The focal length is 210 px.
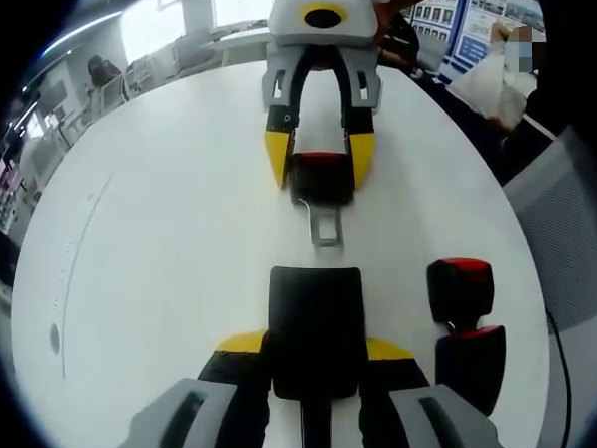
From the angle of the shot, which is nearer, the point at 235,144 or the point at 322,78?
the point at 235,144

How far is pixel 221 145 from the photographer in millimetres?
233

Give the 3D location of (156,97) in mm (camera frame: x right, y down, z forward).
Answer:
(-394, -351, 410)

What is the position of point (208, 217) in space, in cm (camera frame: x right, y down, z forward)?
(-7.9, -0.7, 17.5)

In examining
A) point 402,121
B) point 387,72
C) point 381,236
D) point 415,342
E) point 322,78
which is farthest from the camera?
point 387,72

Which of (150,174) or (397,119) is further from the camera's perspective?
(397,119)

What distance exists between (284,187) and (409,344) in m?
0.163

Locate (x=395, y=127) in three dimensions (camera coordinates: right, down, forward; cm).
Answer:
(13.1, -13.7, 25.1)

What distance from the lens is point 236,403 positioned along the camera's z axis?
1.91 inches

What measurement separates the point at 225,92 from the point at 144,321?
15.36 inches

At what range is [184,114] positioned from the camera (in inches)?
11.96

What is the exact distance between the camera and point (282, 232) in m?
0.165

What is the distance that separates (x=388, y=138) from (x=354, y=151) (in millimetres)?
114

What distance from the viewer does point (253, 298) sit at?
13.7cm

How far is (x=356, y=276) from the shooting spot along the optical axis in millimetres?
110

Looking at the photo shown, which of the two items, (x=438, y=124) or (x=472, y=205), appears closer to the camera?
(x=472, y=205)

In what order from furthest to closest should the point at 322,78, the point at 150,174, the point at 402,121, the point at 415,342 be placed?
1. the point at 322,78
2. the point at 402,121
3. the point at 150,174
4. the point at 415,342

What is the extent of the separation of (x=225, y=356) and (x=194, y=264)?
9.3 centimetres

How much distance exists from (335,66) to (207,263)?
20.4cm

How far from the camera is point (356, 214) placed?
0.565 feet

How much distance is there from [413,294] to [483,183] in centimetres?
20.2

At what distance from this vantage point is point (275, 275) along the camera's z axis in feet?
0.374

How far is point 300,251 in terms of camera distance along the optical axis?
0.155 m
